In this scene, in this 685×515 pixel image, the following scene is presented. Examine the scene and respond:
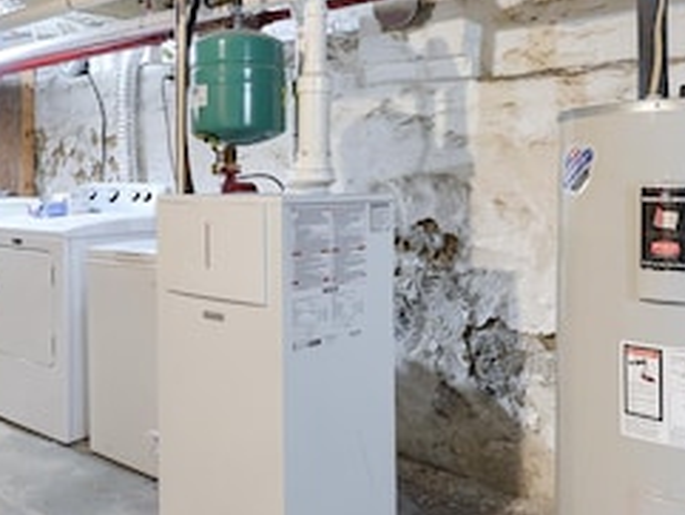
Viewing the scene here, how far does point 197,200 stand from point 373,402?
76 centimetres

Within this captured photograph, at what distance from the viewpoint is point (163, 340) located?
2116 mm

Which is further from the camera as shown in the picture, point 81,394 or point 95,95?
point 95,95

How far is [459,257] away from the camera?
287 cm

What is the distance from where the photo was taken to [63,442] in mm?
3046

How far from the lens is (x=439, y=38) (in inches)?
112

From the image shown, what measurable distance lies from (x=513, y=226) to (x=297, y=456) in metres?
1.25

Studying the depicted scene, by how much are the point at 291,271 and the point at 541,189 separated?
1167mm

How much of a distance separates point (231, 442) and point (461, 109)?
1.52 m

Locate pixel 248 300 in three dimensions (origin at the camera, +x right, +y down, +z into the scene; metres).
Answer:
(-0.26, 0.11, 1.89)

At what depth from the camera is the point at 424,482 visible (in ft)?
9.48

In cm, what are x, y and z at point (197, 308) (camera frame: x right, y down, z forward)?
(-42, 14, 202)

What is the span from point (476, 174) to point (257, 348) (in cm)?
127

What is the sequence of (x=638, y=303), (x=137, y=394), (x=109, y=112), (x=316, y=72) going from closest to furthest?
(x=638, y=303), (x=316, y=72), (x=137, y=394), (x=109, y=112)

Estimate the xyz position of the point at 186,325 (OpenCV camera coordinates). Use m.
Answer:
(-0.46, 0.19, 2.06)

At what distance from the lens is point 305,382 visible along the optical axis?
1931mm

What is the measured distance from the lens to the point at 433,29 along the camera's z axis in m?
2.86

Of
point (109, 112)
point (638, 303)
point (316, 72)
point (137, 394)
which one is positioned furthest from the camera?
point (109, 112)

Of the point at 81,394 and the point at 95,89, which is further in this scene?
the point at 95,89

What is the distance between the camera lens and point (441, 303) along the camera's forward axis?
2.92 metres

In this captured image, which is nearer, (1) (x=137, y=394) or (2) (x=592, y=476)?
(2) (x=592, y=476)

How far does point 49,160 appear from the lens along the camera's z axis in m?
4.46

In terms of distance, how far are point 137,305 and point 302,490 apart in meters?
1.11
